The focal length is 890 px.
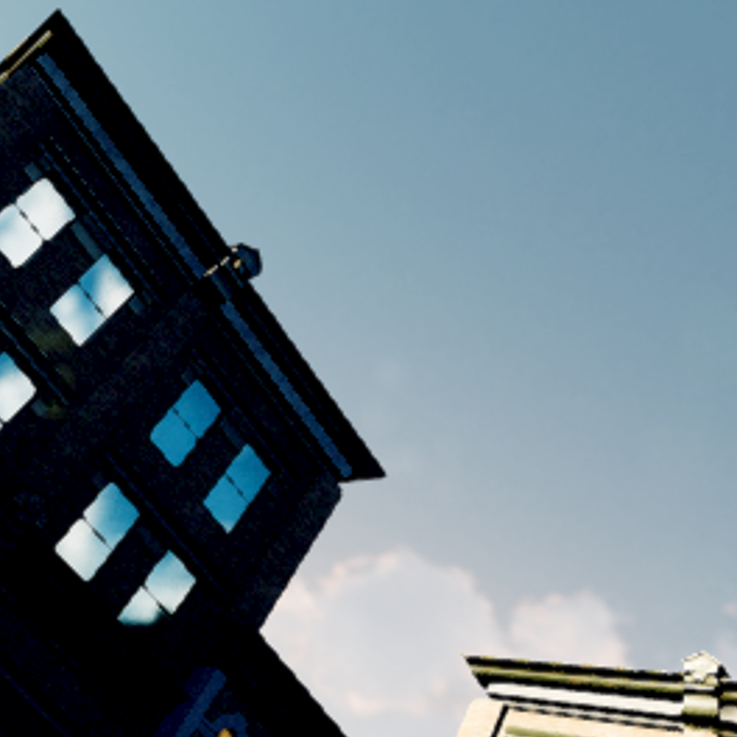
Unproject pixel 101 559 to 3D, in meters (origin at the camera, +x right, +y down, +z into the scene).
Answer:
(-4.90, 3.45, 15.43)

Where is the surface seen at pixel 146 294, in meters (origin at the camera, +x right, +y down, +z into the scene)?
(-4.40, -1.44, 16.80)

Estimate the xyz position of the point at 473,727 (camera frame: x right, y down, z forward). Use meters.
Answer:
(2.32, 8.86, 22.72)

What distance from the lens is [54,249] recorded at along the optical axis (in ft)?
51.0

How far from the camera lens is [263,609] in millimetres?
17702

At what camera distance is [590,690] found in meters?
21.9

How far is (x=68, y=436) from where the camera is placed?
14.9 m

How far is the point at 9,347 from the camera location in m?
14.5

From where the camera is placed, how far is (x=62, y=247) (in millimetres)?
15704

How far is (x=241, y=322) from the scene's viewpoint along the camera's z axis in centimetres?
1847

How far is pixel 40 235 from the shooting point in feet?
50.8

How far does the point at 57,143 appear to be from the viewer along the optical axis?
1599 cm

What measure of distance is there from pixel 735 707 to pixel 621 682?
236cm
